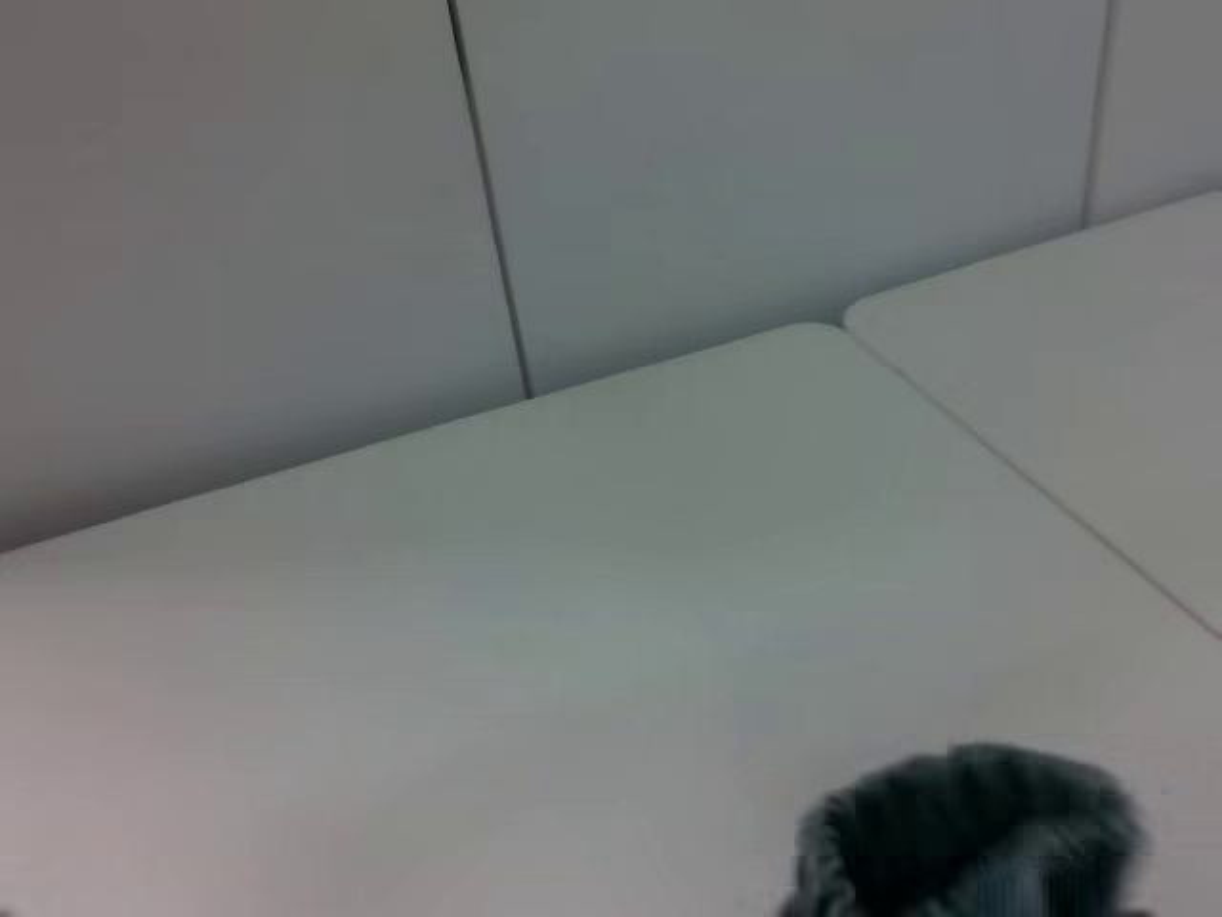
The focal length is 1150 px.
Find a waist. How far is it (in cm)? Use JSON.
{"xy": [974, 833], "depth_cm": 39.1}
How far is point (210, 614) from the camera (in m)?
0.55
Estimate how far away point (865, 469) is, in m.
0.59
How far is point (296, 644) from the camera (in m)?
0.53
